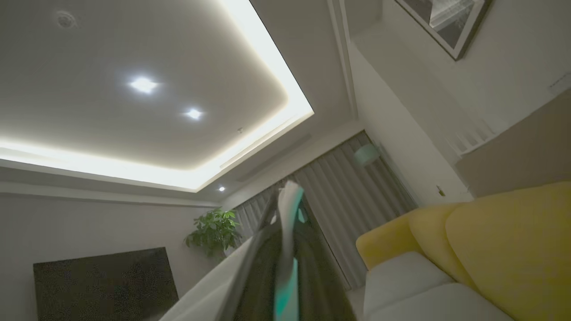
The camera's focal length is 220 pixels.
In this image, which is closer: point column 80, row 146 or point column 201, row 141?
Answer:
Point column 80, row 146
What's the z-distance of the yellow sofa near column 491, row 240 from the camera?
Answer:
69 centimeters
Seen from the camera, which is farther off, point column 115, row 216 or point column 46, row 307?
Answer:
Point column 115, row 216
